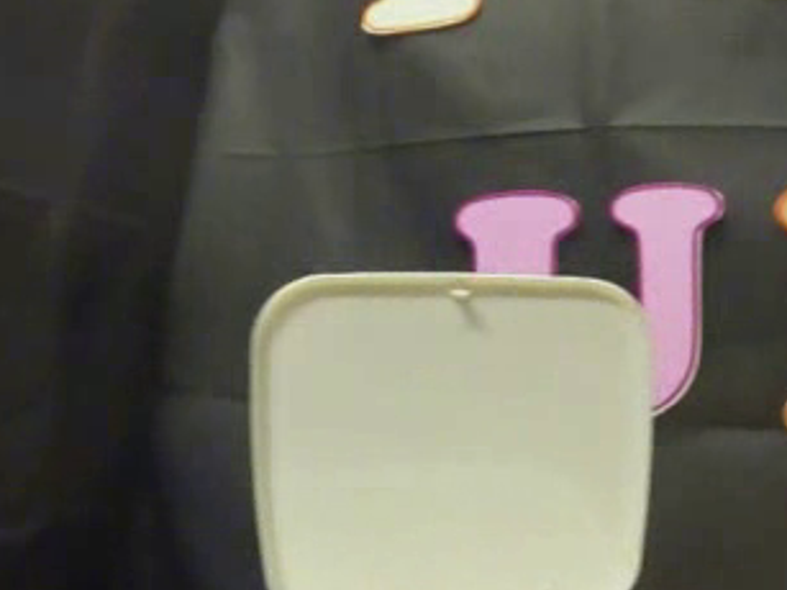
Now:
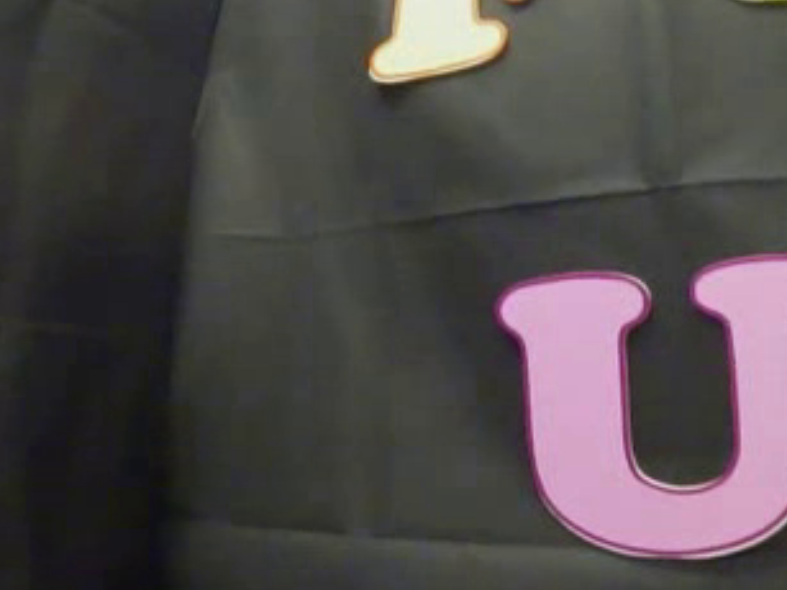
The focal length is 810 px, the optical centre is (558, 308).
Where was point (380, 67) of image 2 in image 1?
[371, 21]
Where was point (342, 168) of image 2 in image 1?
[331, 100]
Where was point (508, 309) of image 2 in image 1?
[464, 218]
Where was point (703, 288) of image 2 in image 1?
[620, 207]
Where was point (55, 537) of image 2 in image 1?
[73, 387]
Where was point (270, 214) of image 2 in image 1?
[269, 136]
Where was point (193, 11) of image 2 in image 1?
out of view
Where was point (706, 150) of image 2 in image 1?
[633, 100]
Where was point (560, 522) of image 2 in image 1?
hidden
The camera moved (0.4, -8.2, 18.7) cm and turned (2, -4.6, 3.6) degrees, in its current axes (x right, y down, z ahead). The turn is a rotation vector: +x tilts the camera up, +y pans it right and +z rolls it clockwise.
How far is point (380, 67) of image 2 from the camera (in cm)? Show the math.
Same point in image 1: (371, 21)
Lens distortion: too large to triangulate
Depth by eye ≈ 85.8 cm
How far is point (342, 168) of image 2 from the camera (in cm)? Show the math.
Same point in image 1: (331, 100)
Lens distortion: too large to triangulate
Depth by eye ≈ 84.8 cm
